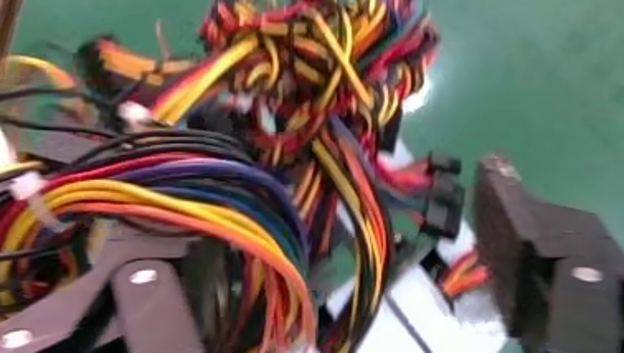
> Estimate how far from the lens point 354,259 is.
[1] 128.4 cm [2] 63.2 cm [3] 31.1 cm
[3] 31.1 cm
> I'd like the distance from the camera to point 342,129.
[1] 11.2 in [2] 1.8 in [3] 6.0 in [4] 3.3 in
[1] 11.2 in
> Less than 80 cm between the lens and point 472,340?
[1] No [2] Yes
[2] Yes
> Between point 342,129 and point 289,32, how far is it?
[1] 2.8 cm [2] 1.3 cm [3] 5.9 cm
[3] 5.9 cm
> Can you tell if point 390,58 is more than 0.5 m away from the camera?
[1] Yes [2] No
[2] No
